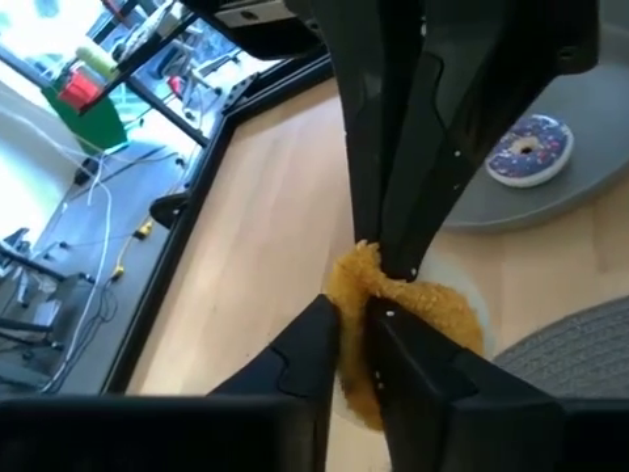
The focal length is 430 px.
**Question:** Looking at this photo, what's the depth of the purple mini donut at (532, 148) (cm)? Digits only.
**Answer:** 26.2

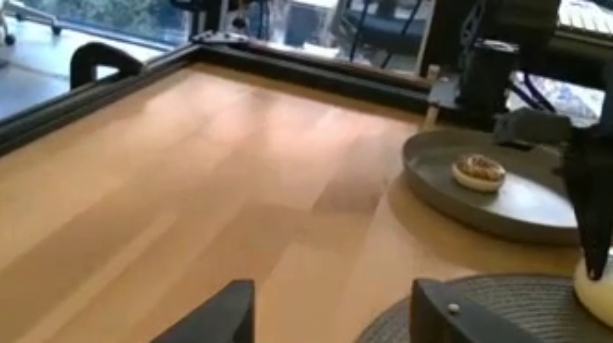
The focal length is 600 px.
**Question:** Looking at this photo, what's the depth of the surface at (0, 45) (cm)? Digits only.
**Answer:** 380.6

